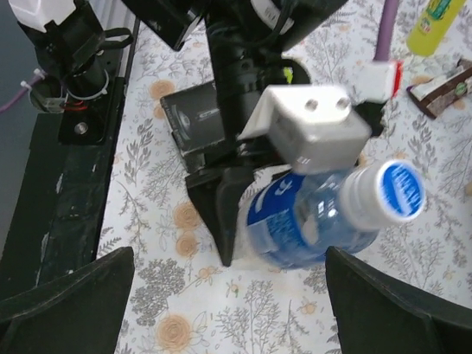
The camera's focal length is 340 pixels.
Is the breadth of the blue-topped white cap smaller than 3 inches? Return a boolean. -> True
